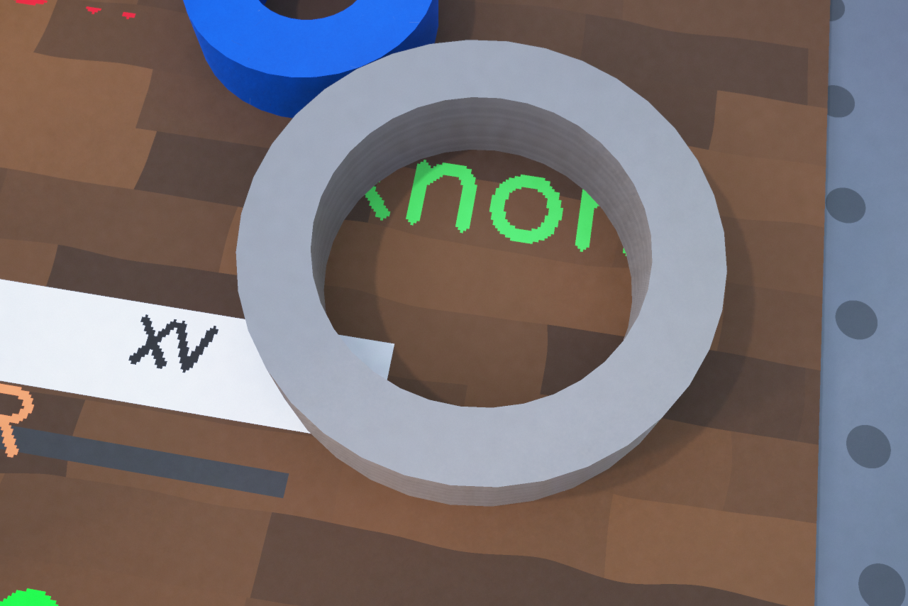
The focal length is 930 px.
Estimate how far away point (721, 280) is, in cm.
20.4
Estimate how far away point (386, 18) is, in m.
0.23
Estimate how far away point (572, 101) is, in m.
0.22
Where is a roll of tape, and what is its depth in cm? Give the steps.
Pixel: (533, 125)
Opposite edges: (298, 113), (657, 421)
Apparent span = √((657 − 298)² + (421 − 113)²) = 473 px
True span ≈ 10.8 cm
Depth = focal length × true span ÷ apparent span = 930 × 10.8 ÷ 473 = 21.2 cm
